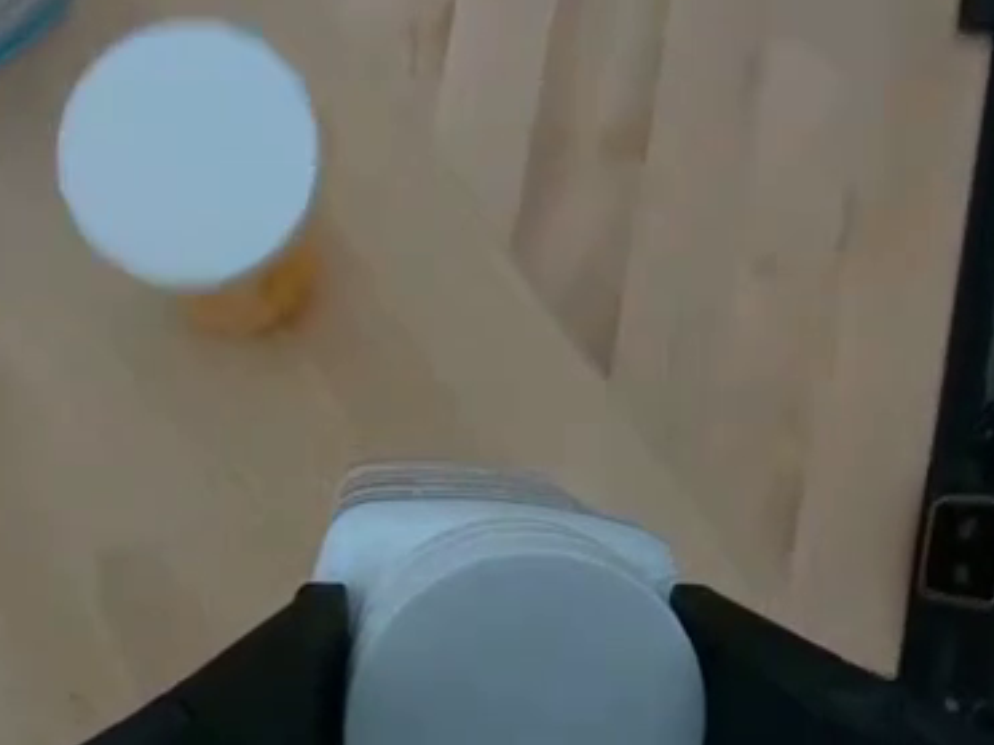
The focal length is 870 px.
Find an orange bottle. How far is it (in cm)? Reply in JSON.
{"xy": [194, 178], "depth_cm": 14.8}
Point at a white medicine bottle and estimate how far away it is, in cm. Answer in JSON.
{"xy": [513, 716], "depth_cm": 9.0}
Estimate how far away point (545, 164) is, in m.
0.372
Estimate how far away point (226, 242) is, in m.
0.149
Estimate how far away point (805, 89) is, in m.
0.383
